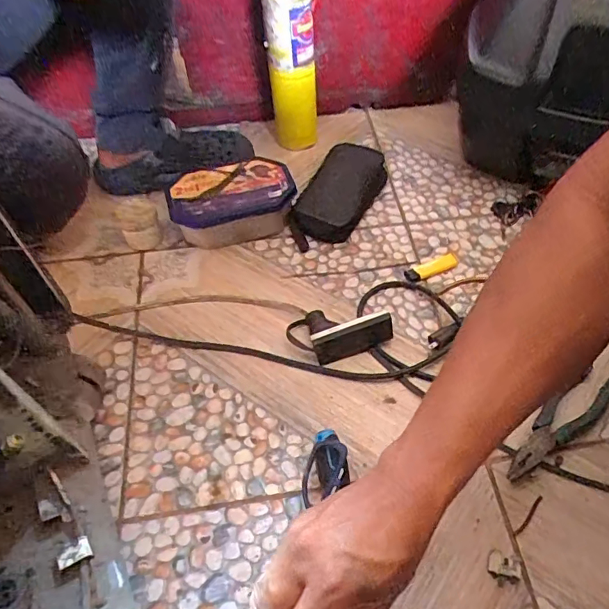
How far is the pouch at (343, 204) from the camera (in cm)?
78.0
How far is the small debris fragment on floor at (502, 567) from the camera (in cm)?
49.4
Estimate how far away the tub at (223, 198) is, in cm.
74.6
